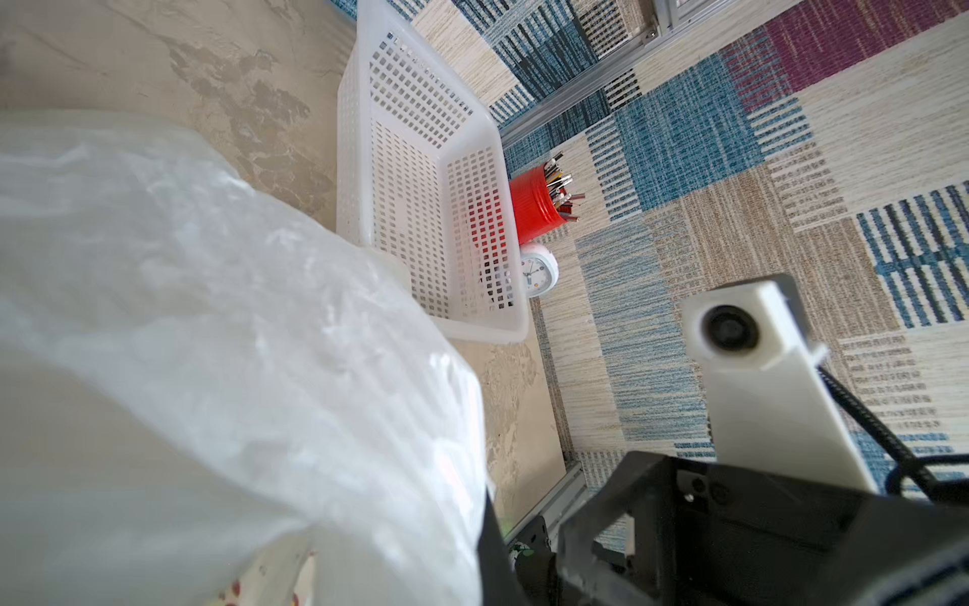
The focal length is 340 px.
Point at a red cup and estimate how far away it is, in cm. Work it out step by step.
Position in the image: (536, 215)
Opposite edges: (519, 176), (543, 234)
Apparent size = √((543 - 519)² + (234 - 176)²) = 63 px
Real size ≈ 9.6 cm
Distance = focal length · real size / apparent size = 340 · 9.6 / 63 = 51.8 cm
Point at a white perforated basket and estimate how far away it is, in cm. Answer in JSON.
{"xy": [422, 184], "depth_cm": 52.3}
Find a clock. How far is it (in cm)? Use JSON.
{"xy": [540, 266], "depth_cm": 62.2}
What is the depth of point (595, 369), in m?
0.71
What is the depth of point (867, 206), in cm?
48.6
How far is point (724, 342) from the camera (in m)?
0.15
